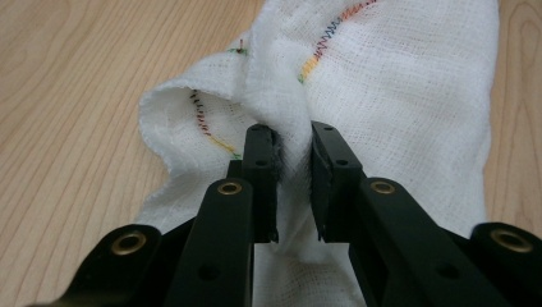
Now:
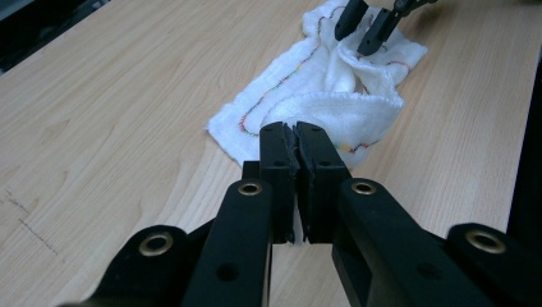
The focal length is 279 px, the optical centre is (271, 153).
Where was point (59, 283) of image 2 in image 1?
out of view
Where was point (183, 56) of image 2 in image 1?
out of view
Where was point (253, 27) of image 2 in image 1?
[126, 64]
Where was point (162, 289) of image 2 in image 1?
on the gripper
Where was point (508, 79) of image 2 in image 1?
out of view
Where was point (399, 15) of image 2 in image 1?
moved
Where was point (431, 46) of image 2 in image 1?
out of view
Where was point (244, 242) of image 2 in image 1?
on the gripper
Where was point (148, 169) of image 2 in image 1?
out of view
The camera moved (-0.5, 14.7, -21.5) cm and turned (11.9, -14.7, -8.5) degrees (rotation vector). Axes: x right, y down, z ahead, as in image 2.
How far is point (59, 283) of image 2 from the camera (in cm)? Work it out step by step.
Match in image 1: out of view, so can't triangulate
Depth by eye ≈ 21.2 cm
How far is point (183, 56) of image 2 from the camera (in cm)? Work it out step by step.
Match in image 1: out of view, so can't triangulate
Depth by eye ≈ 35.2 cm
